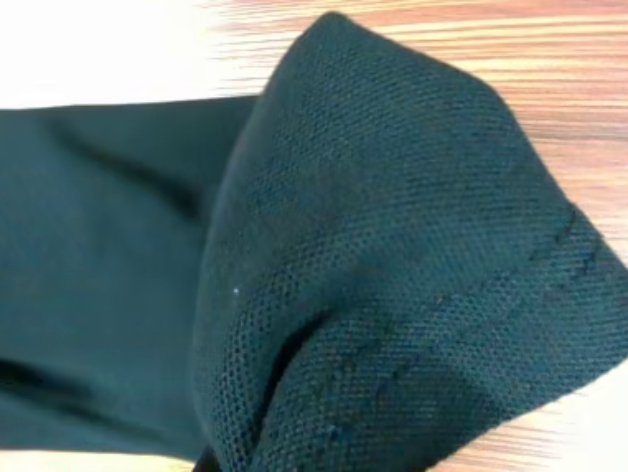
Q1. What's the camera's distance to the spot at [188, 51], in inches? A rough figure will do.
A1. Its depth is about 8 inches.

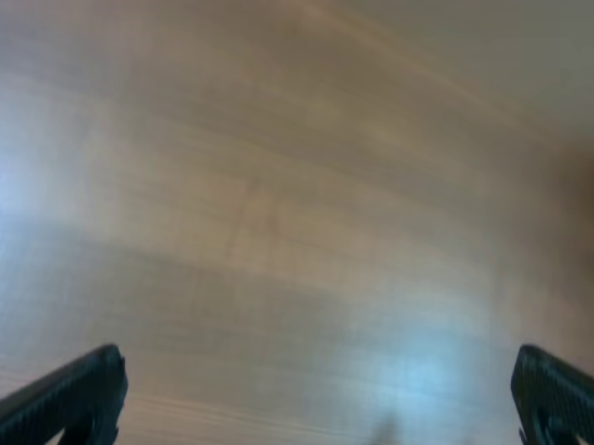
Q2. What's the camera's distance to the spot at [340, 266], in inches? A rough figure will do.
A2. Its depth is about 18 inches.

